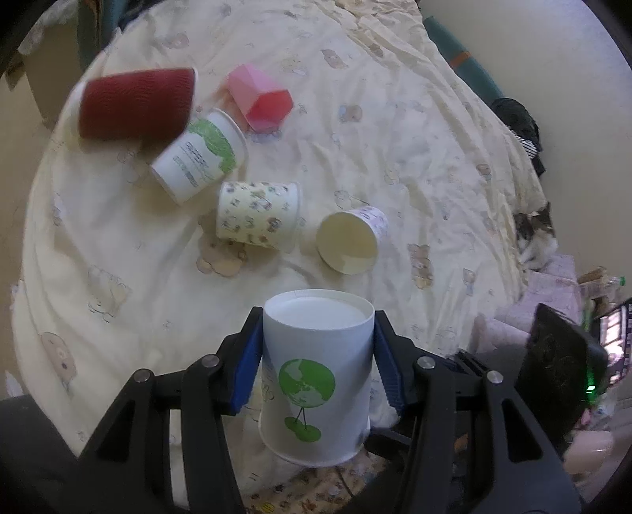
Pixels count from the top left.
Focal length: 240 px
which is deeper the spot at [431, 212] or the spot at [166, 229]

spot at [431, 212]

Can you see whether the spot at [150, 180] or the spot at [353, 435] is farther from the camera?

spot at [150, 180]

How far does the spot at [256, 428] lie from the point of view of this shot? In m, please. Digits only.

0.177

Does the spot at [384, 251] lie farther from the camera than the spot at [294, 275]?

yes

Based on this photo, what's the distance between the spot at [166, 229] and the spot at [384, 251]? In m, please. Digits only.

0.269

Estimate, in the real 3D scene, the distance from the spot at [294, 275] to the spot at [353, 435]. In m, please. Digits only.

0.177

